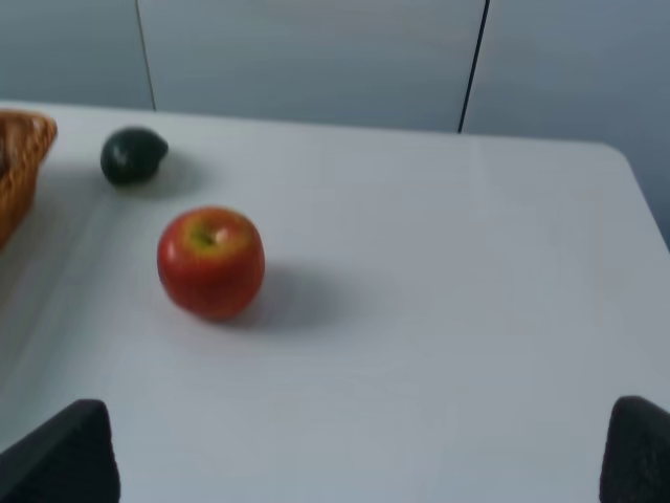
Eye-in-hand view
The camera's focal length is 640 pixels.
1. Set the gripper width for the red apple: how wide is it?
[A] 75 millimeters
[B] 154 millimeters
A
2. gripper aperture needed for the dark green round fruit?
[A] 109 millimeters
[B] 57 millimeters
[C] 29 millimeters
B
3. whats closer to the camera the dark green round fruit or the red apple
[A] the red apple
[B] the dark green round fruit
A
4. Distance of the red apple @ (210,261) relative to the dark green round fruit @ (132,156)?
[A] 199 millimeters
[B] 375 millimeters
A
